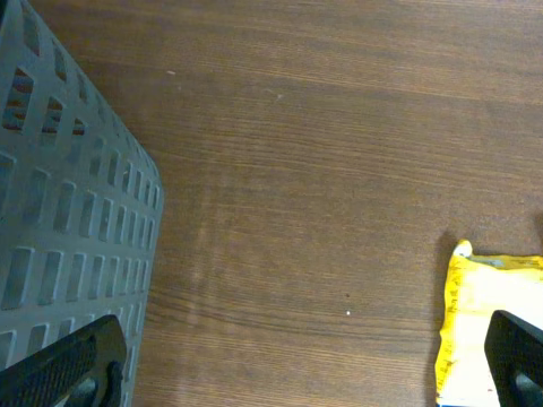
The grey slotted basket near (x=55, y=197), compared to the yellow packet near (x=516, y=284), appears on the left side in the image.
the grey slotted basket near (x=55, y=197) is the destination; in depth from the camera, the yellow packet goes closer
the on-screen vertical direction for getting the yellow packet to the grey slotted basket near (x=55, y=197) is up
